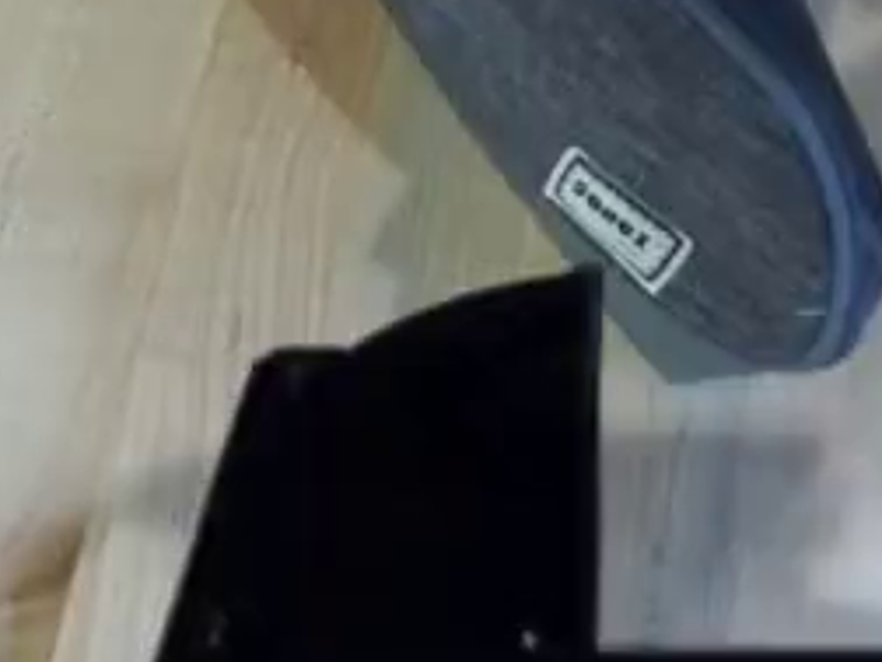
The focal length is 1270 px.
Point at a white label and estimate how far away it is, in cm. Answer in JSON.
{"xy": [642, 243], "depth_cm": 29.7}
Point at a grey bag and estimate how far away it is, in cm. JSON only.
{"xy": [610, 36], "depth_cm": 27.0}
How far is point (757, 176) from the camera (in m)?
0.270
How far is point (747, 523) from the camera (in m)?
0.322
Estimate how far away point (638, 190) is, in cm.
28.9
